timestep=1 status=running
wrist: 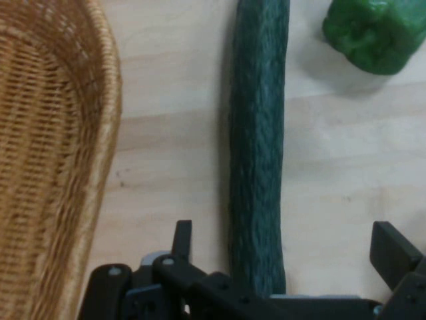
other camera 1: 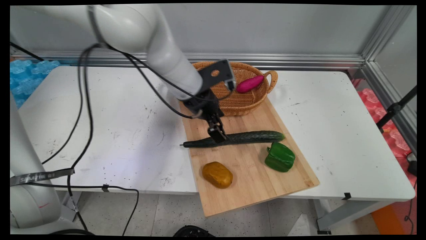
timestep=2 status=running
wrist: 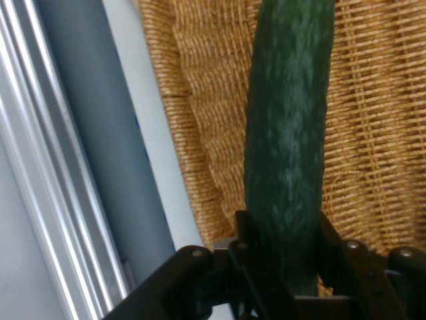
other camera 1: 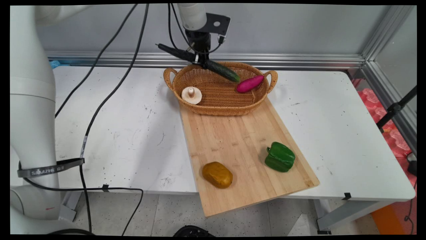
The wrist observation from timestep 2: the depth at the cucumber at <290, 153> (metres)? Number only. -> 0.148
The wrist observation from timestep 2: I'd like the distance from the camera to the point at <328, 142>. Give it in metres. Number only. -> 0.265
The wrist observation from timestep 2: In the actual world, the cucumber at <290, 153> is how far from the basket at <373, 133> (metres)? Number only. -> 0.134
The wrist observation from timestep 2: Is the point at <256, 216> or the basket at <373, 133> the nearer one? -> point at <256, 216>
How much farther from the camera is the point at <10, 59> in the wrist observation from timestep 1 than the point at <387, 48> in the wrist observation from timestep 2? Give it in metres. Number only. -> 0.053
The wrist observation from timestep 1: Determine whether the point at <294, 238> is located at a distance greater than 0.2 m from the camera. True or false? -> True
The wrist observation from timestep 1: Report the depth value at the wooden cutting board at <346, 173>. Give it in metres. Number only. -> 0.285
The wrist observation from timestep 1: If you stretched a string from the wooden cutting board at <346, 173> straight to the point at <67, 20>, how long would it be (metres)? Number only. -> 0.227
